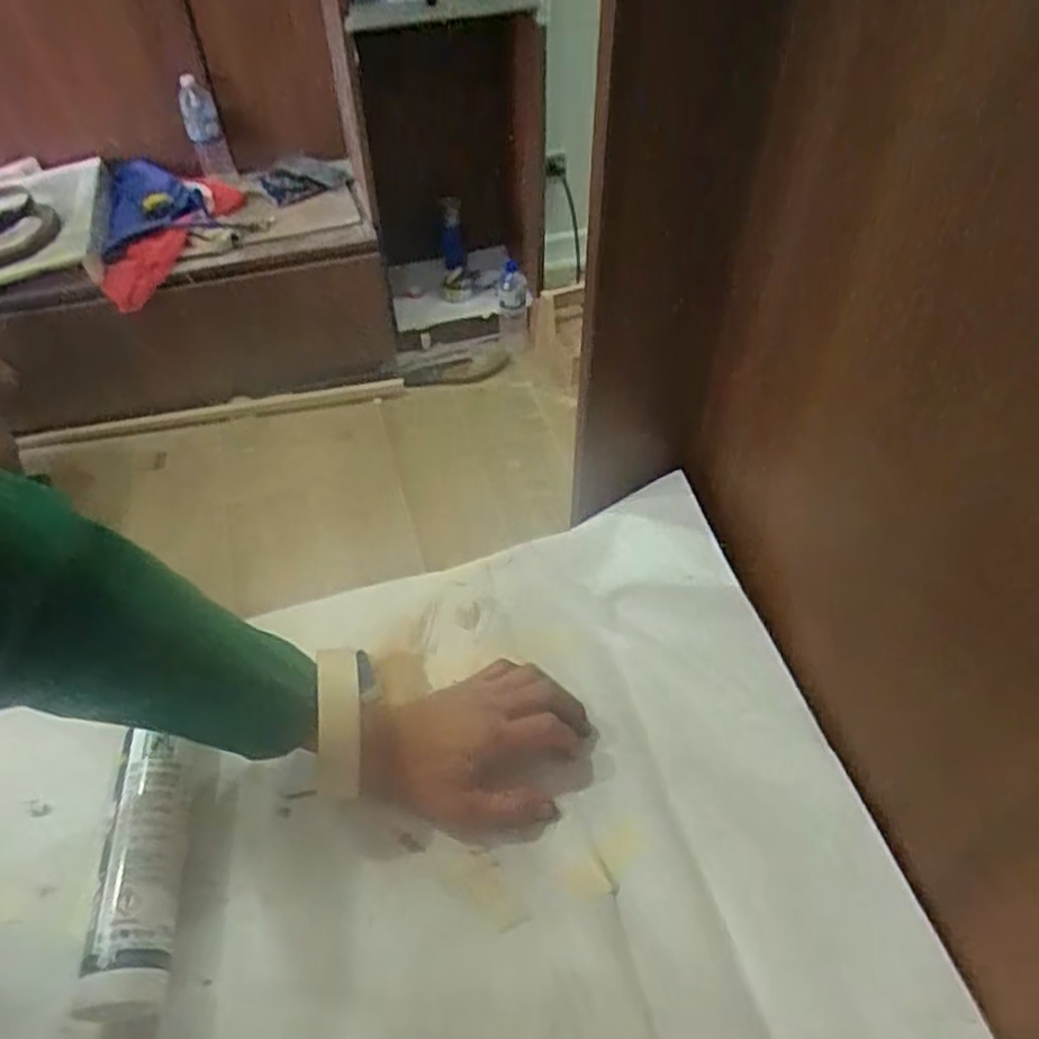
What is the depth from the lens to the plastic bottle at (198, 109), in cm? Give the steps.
Edge pixels: (186, 73), (209, 143)
Physical size across the view ≈ 14.8 cm
Size in pixels = √((209 − 186)² + (143 − 73)²) = 74 px
Focal length ≈ 780 px
Depth = focal length × physical size / size in pixels = 780 × 14.8 / 74 = 156.0 cm
